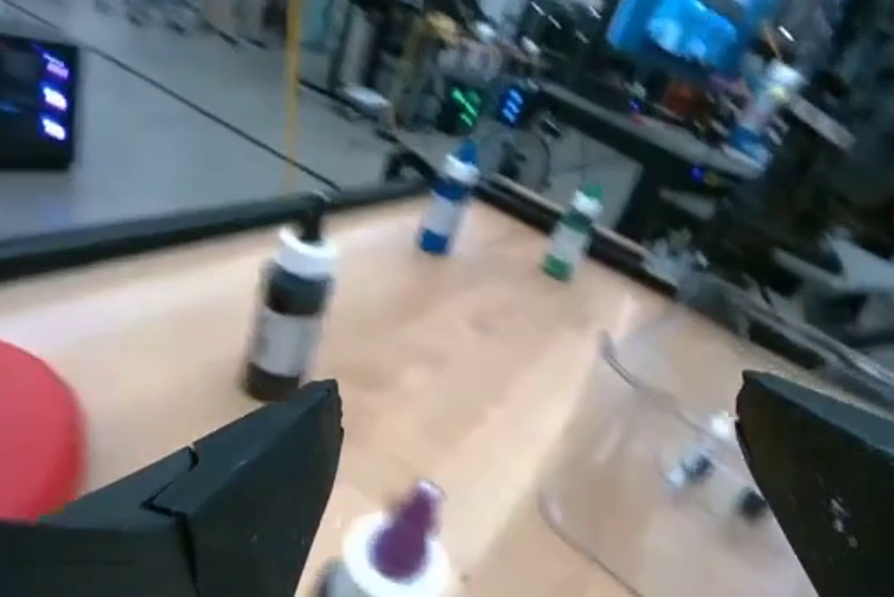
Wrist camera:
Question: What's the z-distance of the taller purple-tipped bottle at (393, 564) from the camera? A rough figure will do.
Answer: 148 millimeters

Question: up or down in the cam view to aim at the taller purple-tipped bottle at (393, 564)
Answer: Down

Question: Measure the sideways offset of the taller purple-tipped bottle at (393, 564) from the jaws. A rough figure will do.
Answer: Left by 34 millimeters

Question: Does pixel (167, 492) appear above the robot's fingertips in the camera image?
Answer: No

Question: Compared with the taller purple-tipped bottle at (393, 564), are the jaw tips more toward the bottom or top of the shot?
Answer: Top

